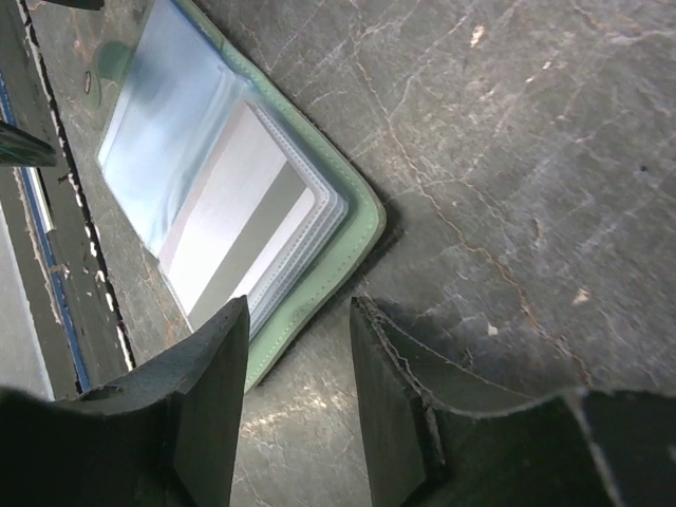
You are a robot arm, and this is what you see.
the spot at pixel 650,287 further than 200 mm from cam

no

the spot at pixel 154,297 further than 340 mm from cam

no

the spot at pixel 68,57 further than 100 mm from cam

yes

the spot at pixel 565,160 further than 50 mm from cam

yes

